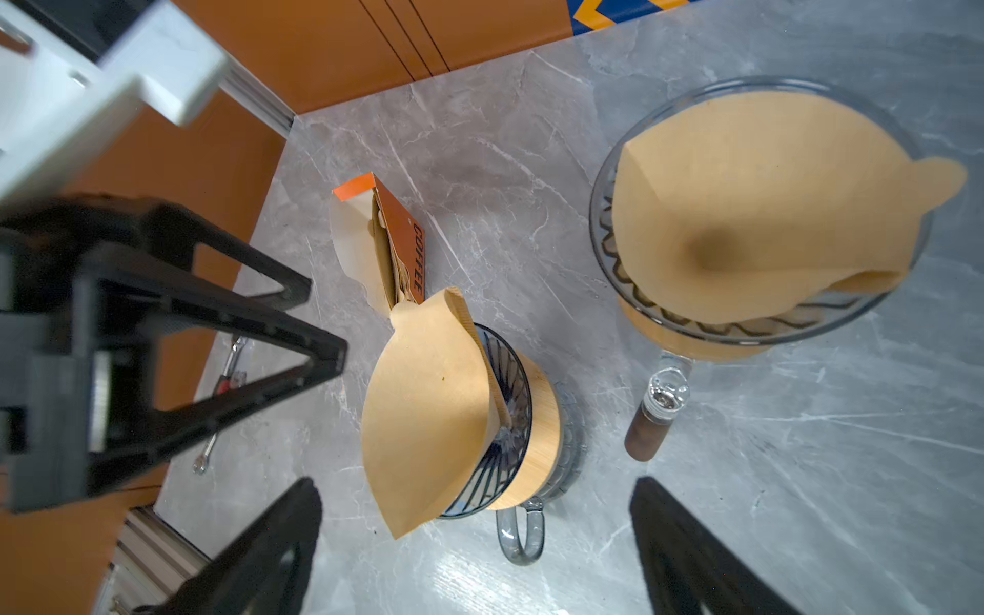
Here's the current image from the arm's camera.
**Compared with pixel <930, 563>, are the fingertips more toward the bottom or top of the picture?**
Top.

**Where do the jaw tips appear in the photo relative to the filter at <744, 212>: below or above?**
Below.

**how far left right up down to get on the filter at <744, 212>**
Right by 0.135 m, up by 0.045 m.

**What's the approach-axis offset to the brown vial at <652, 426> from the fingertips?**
Roughly 0.094 m.

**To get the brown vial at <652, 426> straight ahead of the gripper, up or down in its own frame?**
Down.

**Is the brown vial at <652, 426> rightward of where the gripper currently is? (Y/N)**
Y.

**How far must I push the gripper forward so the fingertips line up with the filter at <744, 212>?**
Roughly 0.109 m.

